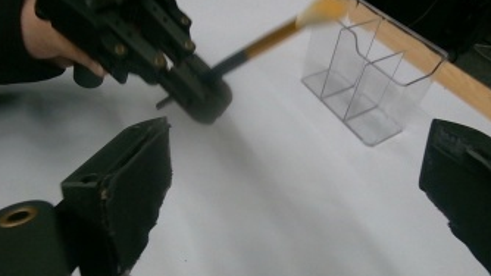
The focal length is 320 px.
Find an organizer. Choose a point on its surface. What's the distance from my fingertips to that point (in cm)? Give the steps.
Where the fingertips would meet: pixel (289, 140), depth ≈ 11.2 cm
Organizer: pixel (371, 65), depth ≈ 29.6 cm
Ahead = object depth − fingertip depth = 29.6 − 11.2 = 18.4 cm
Right of the fingertips ≈ 9.0 cm
Down from the fingertips ≈ -5.9 cm
Distance = √(ahead² + right² + down²) = √(18.4² + 9.0² + (-5.9)²) = 21.3 cm
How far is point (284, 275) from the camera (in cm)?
23.9
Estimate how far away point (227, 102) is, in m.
0.200
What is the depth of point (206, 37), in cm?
44.8
